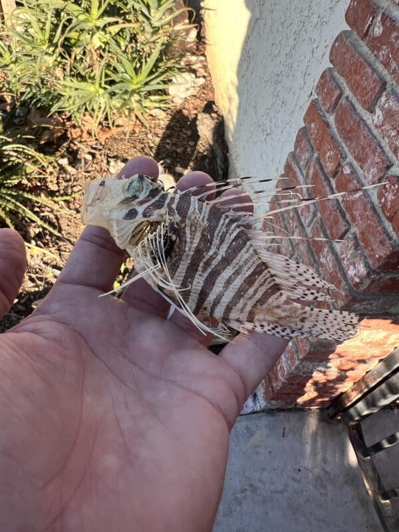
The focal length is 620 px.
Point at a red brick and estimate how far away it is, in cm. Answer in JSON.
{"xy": [329, 265], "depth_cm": 108.3}
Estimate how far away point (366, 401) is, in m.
1.311
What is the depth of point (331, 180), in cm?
108.1
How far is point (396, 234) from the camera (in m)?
0.921
